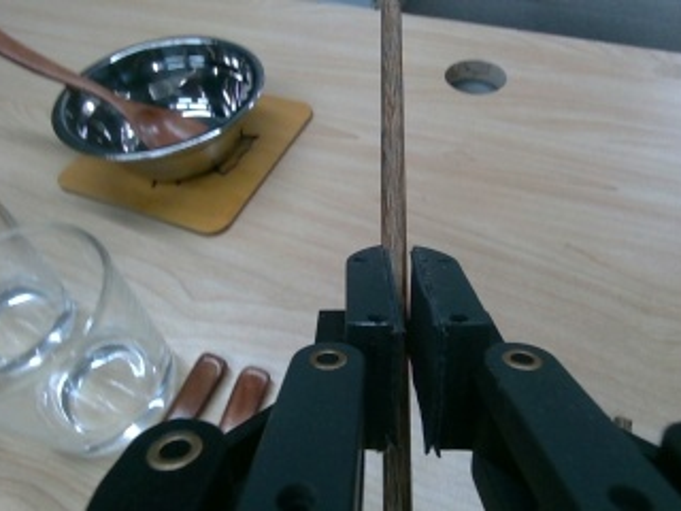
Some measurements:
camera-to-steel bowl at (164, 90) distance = 34.4 centimetres
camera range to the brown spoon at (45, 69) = 30.5 centimetres
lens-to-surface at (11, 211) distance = 31.7 centimetres
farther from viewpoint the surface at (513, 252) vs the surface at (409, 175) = The surface at (409, 175)
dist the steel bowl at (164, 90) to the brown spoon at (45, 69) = 7.3 centimetres
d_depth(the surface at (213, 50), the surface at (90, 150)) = 6.6 centimetres
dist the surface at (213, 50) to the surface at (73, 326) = 21.1 centimetres
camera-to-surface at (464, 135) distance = 33.0 centimetres
